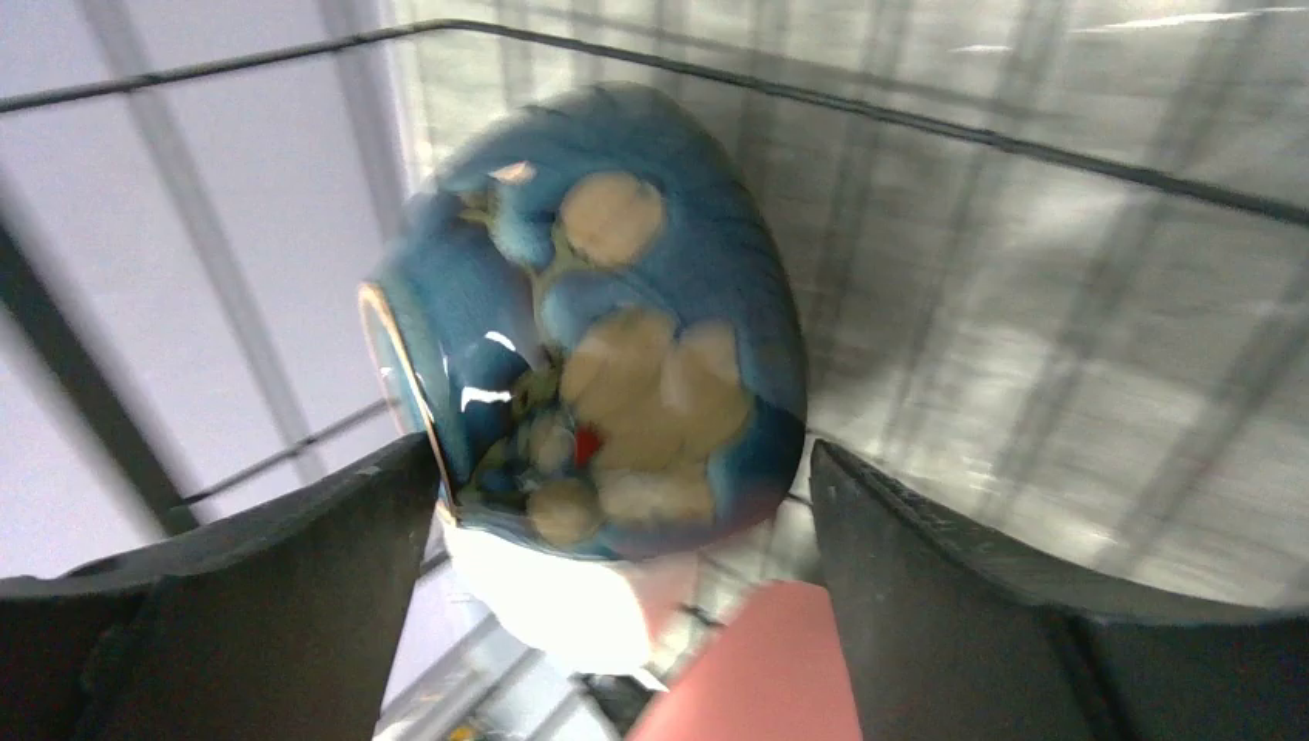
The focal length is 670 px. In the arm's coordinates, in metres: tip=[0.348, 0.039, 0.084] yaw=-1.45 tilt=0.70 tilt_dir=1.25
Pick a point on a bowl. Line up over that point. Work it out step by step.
Bowl: at (616, 311)
Going straight down, the gripper lands at: (625, 452)
Offset right in the picture ~ -0.001 m
Offset up in the picture ~ 0.036 m
Picture right, in the arm's axes = (cos(yaw), sin(yaw)) = (cos(-1.45), sin(-1.45)) = (0.121, -0.993)
Picture up, in the arm's axes = (-sin(yaw), cos(yaw)) = (0.993, 0.121)
Move = offset right * picture right + offset up * picture up = -0.001 * (0.121, -0.993) + 0.036 * (0.993, 0.121) = (0.036, 0.005) m
Goal = tip + move = (0.348, 0.039) + (0.036, 0.005) = (0.384, 0.044) m
Distance to move = sqrt(0.036**2 + 0.005**2) = 0.036 m
Already lined up (within 0.02 m)? 0.036 >= 0.02, so no
